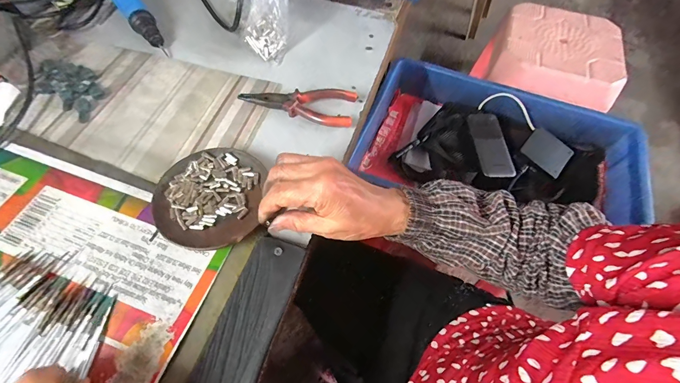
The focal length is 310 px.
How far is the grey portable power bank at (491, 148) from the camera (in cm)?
52.4
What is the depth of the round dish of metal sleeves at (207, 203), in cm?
32.5
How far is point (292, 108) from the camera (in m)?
0.387
